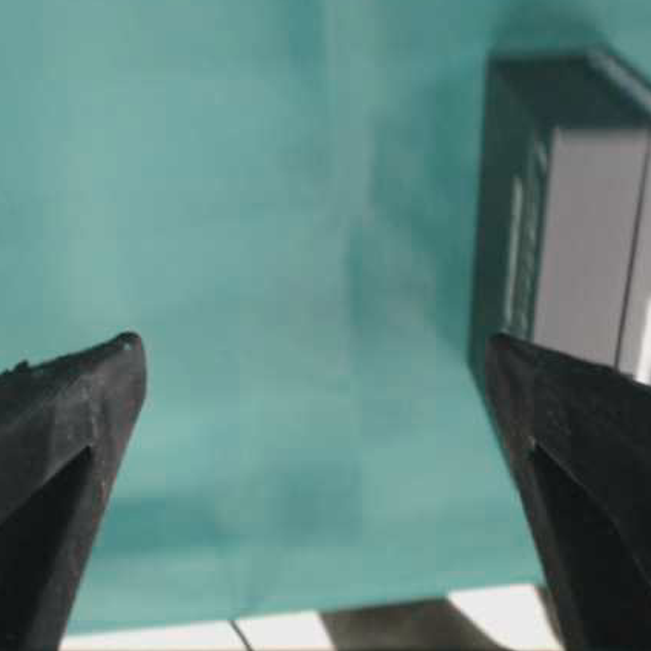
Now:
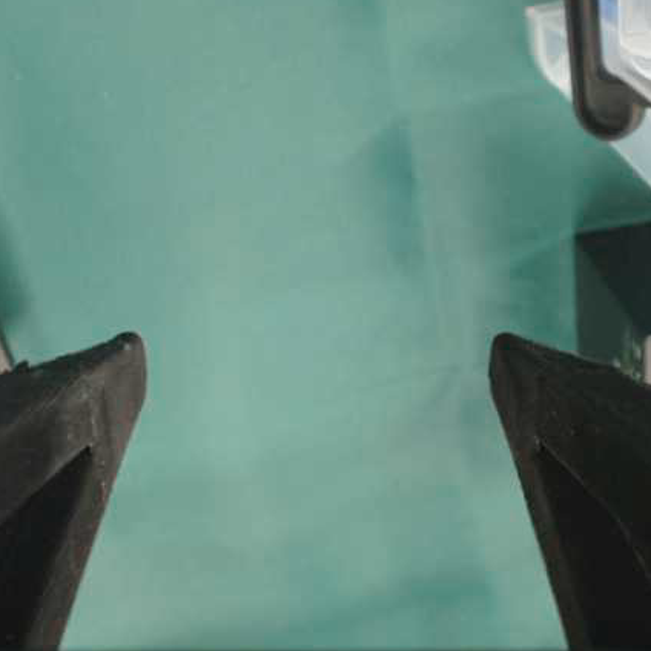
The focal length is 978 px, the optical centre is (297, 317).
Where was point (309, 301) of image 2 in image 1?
[190, 101]
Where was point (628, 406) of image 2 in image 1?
on the gripper
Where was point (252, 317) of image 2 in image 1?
[125, 112]
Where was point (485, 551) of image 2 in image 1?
[362, 418]
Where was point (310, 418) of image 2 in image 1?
[183, 243]
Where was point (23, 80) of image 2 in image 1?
out of view
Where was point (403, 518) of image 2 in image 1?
[276, 371]
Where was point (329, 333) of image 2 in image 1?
[210, 143]
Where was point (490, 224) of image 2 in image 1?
[398, 33]
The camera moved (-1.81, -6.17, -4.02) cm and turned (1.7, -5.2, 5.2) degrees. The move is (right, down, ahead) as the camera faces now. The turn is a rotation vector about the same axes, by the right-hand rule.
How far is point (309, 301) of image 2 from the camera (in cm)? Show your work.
Match in image 1: (190, 101)
Lens distortion: small
With the camera's turn undone = (190, 101) rotated by (-1.7, 5.2, -5.2) degrees = (262, 139)
Parallax in y = 139 - 301 = -162 px
Pixels from centre = 139 - 317 = -178 px
Depth = (focal length · move down - pixels from centre · move ahead) / parallax = (978 · (-6.17) - (-178) · (-4.02)) / (-162) = (-6034.26 - 715.56) / (-162) = -6749.82 / (-162) = 41.7 cm
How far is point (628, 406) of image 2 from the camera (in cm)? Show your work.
Match in image 1: it moves with the camera, so can't triangulate
Depth by eye ≈ 12.0 cm
